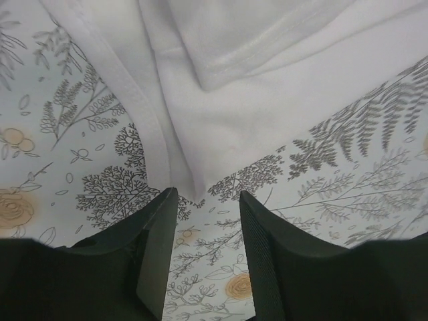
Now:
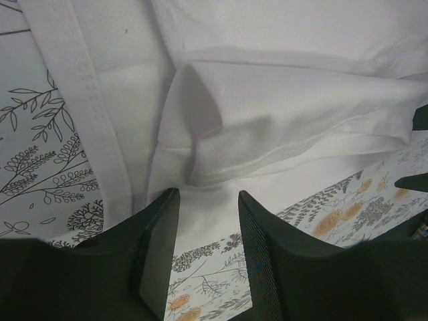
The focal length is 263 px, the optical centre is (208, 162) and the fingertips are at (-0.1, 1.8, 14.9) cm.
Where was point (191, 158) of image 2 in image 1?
[187, 58]
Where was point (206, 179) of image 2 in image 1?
[209, 74]
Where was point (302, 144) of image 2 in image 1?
[315, 6]
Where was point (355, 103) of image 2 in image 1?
out of view
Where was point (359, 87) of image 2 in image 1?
out of view
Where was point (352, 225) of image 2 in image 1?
out of view
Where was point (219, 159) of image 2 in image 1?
[205, 42]
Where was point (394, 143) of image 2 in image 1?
out of view
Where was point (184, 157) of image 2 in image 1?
[182, 59]
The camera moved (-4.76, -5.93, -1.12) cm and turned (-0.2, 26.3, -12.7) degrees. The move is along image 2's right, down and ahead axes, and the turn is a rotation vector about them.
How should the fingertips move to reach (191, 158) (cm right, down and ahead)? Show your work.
Match in image 1: (187, 58)
Lens distortion: small
Corrected for the turn = (187, 58) rotated by (0.2, -26.3, 12.7) degrees = (81, 26)
Disparity in y = 26 − 158 = -132 px
Pixels from centre = 26 − 162 = -136 px
Depth = (focal length × move down − pixels from centre × move ahead) / disparity = (263 × (-5.93) − (-136) × (-1.12)) / (-132) = (-1559.59 − 152.32) / (-132) = -1711.91 / (-132) = 13.0 cm
Right of the camera = (x − centre x) × depth / focal length = (191 − 208) × 13.0 / 263 = -0.8 cm
Down from the camera = (y − centre y) × depth / focal length = (158 − 162) × 13.0 / 263 = -0.2 cm
From the fingertips = (right, down, depth) − fingertips = (-0.8, -0.2, 13.0) − (-0.1, 1.8, 14.9) = (-0.7, -2.0, -1.9) cm
Between the fingers? no
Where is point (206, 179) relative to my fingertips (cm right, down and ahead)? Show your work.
Match in image 1: (209, 74)
Lens distortion: small
Corrected for the turn = (209, 74) rotated by (0.2, -26.3, 12.7) degrees = (103, 53)
Disparity in y = 53 − 179 = -126 px
Pixels from centre = 53 − 162 = -109 px
Depth = (focal length × move down − pixels from centre × move ahead) / disparity = (263 × (-5.93) − (-109) × (-1.12)) / (-126) = (-1559.59 − 122.08) / (-126) = -1681.67 / (-126) = 13.3 cm
Right of the camera = (x − centre x) × depth / focal length = (206 − 208) × 13.3 / 263 = -0.1 cm
Down from the camera = (y − centre y) × depth / focal length = (179 − 162) × 13.3 / 263 = 0.9 cm
From the fingertips = (right, down, depth) − fingertips = (-0.1, 0.9, 13.3) − (-0.1, 1.8, 14.9) = (0.0, -0.9, -1.6) cm
Between the fingers? no
